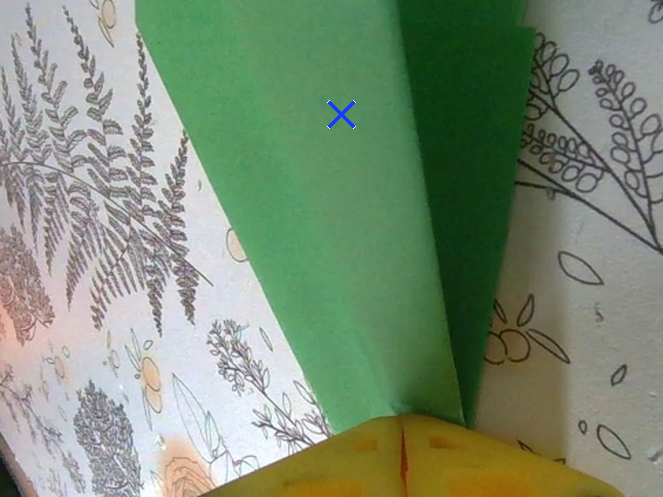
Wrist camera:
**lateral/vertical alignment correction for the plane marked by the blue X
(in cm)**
1 cm left / 5 cm up

